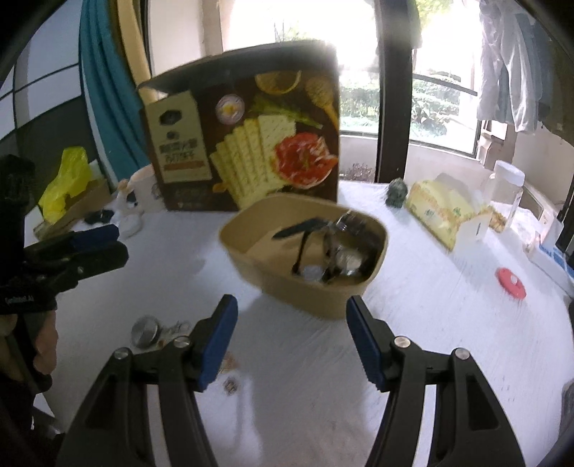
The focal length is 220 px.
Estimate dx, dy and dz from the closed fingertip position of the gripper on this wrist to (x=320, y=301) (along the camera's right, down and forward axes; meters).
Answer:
(0.024, 0.014, 0.047)

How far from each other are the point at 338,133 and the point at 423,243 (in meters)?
0.184

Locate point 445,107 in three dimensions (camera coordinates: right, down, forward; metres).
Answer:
(1.395, -1.191, 1.332)

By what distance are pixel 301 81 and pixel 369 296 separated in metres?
0.257

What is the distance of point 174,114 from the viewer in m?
0.257

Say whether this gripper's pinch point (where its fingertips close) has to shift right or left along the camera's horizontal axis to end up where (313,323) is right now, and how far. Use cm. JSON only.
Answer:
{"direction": "right", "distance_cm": 2.0}

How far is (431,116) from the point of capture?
144.1 cm

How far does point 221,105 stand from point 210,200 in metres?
0.162

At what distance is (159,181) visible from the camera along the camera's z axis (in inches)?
13.57

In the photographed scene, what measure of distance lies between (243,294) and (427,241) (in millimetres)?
250

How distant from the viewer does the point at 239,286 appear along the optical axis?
0.236m

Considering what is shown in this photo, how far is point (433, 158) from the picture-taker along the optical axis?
153.4cm

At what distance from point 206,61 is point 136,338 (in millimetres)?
343

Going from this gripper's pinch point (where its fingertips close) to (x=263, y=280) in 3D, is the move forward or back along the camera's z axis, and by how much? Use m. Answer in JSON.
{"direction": "forward", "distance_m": 0.077}

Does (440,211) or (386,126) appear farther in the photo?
(386,126)

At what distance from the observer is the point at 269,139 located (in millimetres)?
268

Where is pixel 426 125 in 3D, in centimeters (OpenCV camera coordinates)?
(123.3, -103.7, 151.1)

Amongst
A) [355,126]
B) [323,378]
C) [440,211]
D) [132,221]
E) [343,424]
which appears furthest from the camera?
[355,126]

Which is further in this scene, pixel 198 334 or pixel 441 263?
pixel 441 263

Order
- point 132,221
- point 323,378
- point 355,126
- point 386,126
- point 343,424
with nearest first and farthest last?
1. point 343,424
2. point 323,378
3. point 132,221
4. point 386,126
5. point 355,126

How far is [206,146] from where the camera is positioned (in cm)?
28.6

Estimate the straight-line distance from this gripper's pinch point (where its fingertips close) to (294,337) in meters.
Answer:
0.075

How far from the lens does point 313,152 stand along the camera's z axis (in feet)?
0.887

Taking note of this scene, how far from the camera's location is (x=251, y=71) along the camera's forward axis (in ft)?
0.693

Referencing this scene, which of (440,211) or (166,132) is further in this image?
(166,132)

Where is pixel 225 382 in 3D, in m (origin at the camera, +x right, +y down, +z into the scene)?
(-0.055, 0.119, 0.152)

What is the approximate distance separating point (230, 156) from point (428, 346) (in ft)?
1.093
